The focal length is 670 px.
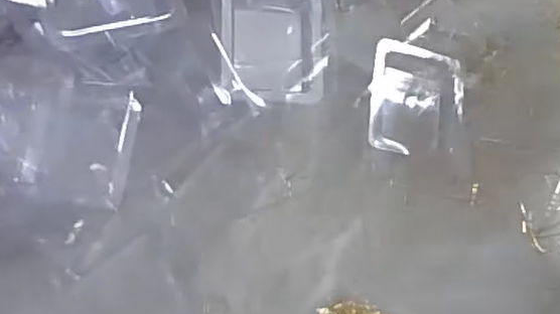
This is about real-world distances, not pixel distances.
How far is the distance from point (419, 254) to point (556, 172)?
0.129 m

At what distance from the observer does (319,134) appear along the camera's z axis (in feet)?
1.753

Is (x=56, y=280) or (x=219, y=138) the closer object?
(x=56, y=280)

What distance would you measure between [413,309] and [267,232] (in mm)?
119

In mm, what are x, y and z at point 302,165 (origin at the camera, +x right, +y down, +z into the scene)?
(18, 7, 521)

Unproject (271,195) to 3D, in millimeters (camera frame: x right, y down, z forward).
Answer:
(-6, 29, 508)

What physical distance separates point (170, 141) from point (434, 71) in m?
0.212

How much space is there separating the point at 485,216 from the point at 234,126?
20.7 cm

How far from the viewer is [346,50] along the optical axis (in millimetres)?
569

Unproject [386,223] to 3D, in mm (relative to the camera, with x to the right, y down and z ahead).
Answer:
(79, 50, 489)

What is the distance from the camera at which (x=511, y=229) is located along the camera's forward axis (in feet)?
1.580

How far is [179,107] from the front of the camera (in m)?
0.529

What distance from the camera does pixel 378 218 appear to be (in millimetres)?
490

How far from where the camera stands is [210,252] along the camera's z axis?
486 millimetres

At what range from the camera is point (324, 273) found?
1.538ft

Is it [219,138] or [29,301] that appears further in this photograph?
[219,138]

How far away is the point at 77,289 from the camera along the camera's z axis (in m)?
0.476

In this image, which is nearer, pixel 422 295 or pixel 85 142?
pixel 422 295

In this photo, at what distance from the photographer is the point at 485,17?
22.80 inches

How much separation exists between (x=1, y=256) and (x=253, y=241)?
17.0 centimetres

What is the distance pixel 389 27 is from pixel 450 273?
22.2 centimetres
